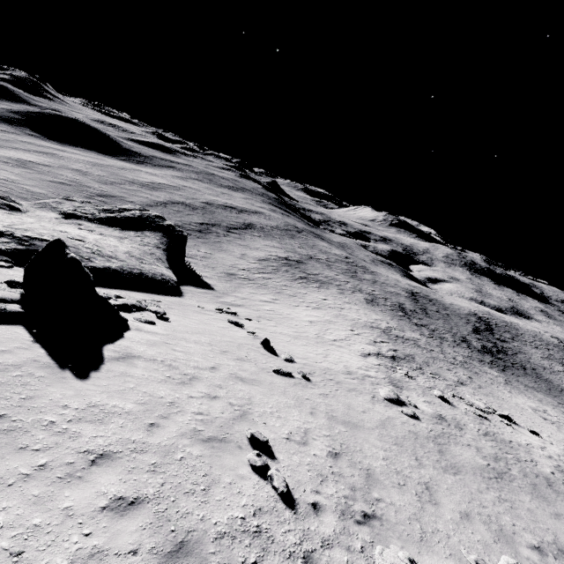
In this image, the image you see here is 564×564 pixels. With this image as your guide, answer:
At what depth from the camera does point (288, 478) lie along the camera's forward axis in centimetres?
683

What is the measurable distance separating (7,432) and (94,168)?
9368cm

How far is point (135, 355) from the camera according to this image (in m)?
9.36

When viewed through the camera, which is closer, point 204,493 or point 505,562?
point 204,493

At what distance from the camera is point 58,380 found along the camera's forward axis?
6.70 metres

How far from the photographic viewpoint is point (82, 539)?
12.7 ft

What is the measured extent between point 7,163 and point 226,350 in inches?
2712

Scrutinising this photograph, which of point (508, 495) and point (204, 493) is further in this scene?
point (508, 495)

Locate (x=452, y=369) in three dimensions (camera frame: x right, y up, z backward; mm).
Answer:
(18226, -9372, -30141)

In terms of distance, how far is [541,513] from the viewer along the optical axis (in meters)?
10.0

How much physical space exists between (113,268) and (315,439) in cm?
1993

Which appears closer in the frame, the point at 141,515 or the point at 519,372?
the point at 141,515

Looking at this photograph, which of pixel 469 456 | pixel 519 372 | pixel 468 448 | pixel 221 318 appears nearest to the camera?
pixel 469 456

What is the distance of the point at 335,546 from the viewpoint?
549 centimetres

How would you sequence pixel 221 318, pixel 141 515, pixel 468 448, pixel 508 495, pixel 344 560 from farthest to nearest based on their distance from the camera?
pixel 221 318, pixel 468 448, pixel 508 495, pixel 344 560, pixel 141 515

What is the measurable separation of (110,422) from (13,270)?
52.2ft

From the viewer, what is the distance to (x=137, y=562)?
3877 mm

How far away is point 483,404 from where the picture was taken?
21781 millimetres

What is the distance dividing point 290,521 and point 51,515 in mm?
4074

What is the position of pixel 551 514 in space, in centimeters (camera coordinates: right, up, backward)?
(974, -840, -1020)

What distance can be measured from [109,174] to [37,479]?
300 feet

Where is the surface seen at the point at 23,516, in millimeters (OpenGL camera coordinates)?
(-3520, -3196, -3838)

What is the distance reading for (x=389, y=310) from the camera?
156 ft
